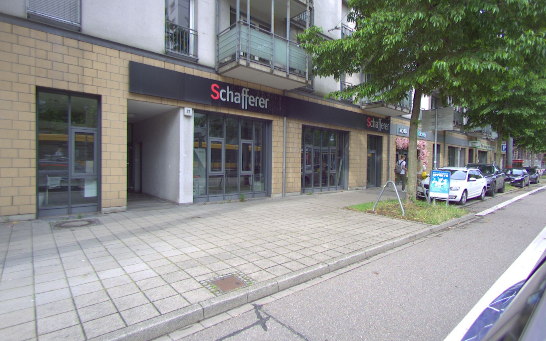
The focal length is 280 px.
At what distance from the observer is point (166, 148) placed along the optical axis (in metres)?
9.60

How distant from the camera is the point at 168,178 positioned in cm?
948

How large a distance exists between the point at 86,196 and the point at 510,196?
18559 millimetres

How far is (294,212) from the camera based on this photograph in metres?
8.06

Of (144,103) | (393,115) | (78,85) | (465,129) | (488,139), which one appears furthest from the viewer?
(488,139)

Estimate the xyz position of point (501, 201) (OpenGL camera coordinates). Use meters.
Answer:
(10.20, -1.45, -12.39)

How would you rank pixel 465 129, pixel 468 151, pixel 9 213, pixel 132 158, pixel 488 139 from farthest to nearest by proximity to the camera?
pixel 488 139 > pixel 468 151 > pixel 465 129 > pixel 132 158 > pixel 9 213

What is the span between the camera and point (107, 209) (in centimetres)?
738

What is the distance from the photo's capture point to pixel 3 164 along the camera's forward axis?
6.10 metres

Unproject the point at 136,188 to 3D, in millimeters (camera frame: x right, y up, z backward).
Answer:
(-5926, -916, -12562)

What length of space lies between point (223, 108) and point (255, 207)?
133 inches

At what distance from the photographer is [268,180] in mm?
11409

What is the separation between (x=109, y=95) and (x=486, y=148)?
3726 centimetres

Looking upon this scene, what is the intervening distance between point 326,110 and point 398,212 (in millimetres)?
6022

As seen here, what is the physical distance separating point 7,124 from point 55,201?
6.52ft

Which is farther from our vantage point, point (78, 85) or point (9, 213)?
point (78, 85)

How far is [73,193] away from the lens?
8.70m

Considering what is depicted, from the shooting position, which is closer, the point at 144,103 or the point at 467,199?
the point at 144,103

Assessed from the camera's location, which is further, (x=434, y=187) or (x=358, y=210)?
(x=434, y=187)

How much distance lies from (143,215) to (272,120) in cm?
595

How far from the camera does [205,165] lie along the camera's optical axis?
986 centimetres

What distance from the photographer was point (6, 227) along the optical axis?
5742 millimetres

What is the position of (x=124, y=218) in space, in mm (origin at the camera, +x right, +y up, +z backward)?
(-3453, -1177, -6716)
